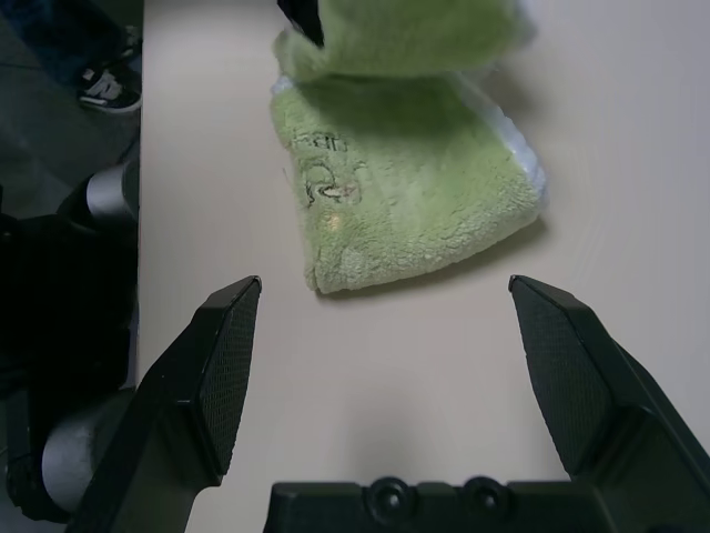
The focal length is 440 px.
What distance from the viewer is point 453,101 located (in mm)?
232

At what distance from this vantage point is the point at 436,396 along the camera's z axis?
0.20 meters

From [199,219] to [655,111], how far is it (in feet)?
0.82

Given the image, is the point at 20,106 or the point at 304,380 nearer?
the point at 304,380

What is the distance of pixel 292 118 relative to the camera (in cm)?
23.5

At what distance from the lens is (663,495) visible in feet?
0.23

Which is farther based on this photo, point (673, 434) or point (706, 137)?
point (706, 137)

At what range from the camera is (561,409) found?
0.09 m

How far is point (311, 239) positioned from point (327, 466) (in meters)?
0.10

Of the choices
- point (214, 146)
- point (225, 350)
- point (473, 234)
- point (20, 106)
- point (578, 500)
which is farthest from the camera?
point (20, 106)

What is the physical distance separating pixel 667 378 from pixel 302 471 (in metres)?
0.16

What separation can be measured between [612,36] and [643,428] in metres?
0.24

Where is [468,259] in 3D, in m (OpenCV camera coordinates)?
(0.060, -0.003, 0.218)

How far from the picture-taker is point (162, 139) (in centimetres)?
28.9

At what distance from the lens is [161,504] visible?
0.08m

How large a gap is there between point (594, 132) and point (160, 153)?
256mm

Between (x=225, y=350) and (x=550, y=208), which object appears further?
(x=550, y=208)

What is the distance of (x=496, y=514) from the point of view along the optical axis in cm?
5.8

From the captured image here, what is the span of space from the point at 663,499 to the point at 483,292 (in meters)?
0.14

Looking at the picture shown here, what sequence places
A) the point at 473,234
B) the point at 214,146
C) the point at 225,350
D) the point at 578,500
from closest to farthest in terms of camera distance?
the point at 578,500 → the point at 225,350 → the point at 473,234 → the point at 214,146

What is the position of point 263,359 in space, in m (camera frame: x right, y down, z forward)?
(-0.043, 0.047, 0.219)

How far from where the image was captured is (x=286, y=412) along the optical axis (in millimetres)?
207

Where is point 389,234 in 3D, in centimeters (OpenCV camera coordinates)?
(1.9, -1.4, 20.2)
